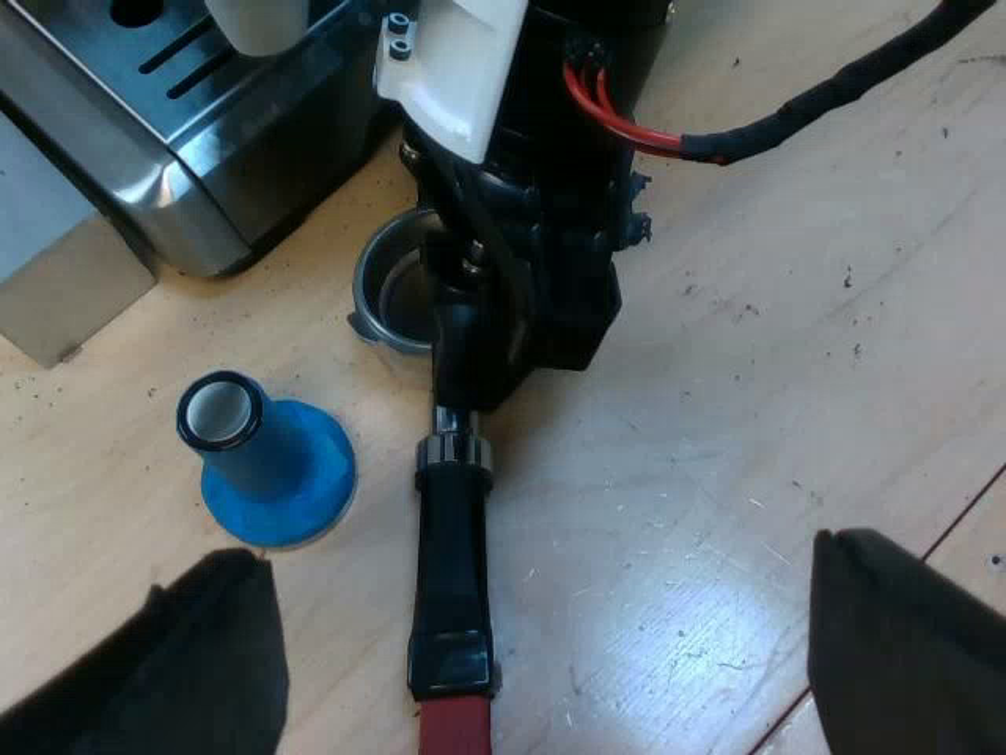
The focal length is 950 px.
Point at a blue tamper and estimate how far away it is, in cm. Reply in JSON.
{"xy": [268, 472], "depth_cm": 28.8}
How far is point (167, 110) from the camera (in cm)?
31.8
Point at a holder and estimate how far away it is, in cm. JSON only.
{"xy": [453, 537], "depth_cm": 29.5}
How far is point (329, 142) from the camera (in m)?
0.347
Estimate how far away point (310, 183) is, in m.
0.351
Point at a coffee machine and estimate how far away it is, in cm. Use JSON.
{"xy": [205, 142], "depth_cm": 31.6}
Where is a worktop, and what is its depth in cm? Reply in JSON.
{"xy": [755, 472], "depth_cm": 32.6}
